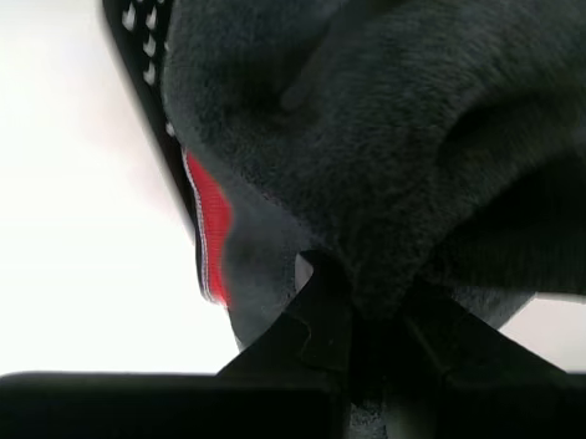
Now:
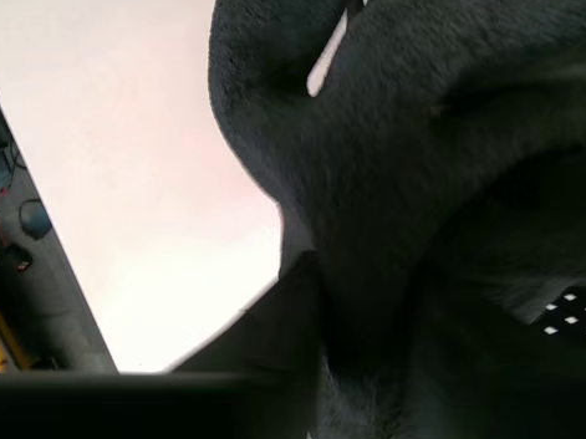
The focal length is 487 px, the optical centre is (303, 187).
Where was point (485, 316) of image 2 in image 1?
on the gripper
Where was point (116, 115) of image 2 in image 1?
out of view
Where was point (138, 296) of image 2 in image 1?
out of view
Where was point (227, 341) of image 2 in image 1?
on the gripper
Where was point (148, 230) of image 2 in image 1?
out of view
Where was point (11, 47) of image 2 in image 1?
out of view
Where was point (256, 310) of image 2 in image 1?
on the gripper
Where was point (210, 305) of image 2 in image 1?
out of view
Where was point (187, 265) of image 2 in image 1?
out of view
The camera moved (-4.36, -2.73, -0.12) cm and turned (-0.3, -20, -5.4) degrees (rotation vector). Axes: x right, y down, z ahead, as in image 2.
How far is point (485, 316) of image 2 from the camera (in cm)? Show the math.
Match in image 1: it moves with the camera, so can't triangulate
Estimated depth ≈ 7.1 cm
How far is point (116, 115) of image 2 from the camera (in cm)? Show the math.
Match in image 1: out of view, so can't triangulate
Estimated depth ≈ 34.5 cm
